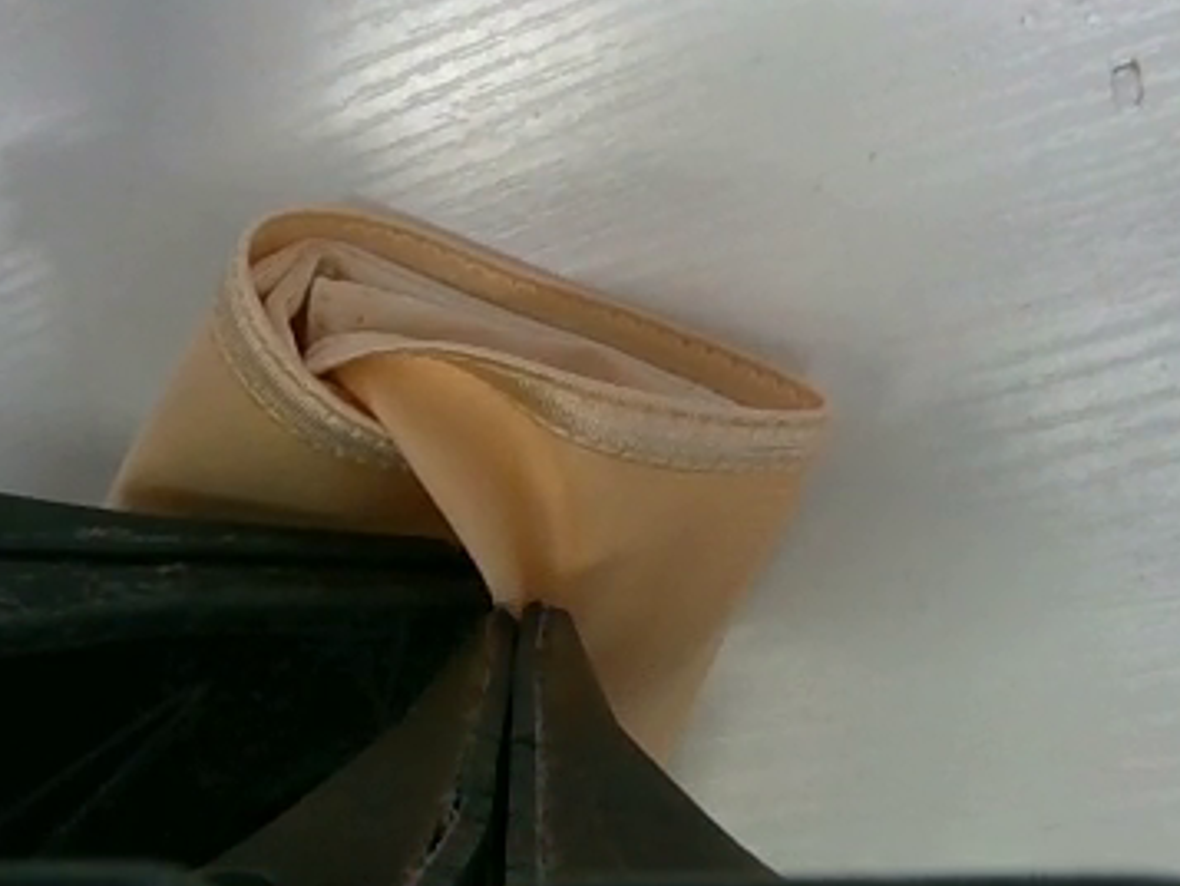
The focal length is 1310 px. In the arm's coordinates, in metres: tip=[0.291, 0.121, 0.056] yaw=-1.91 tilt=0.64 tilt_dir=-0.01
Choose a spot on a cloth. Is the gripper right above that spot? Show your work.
Cloth: pixel (388, 375)
Spot straight below the gripper: (583, 558)
Offset right in the image ≈ -0.015 m
Offset up in the image ≈ 0.030 m
Image right, in the arm's axes = (cos(yaw), sin(yaw)) = (cos(-1.91), sin(-1.91)) = (-0.333, -0.943)
Image up, in the arm's axes = (-sin(yaw), cos(yaw)) = (0.943, -0.333)
Move = offset right · image right + offset up · image up = -0.015 · (-0.333, -0.943) + 0.030 · (0.943, -0.333) = (0.033, 0.004) m
Target = tip + move = (0.291, 0.121) + (0.033, 0.004) = (0.324, 0.125) m
Length of the move = √(0.033² + 0.004²) = 0.033 m
Lined up (within 0.02 m)? 0.033 ≥ 0.02, so no
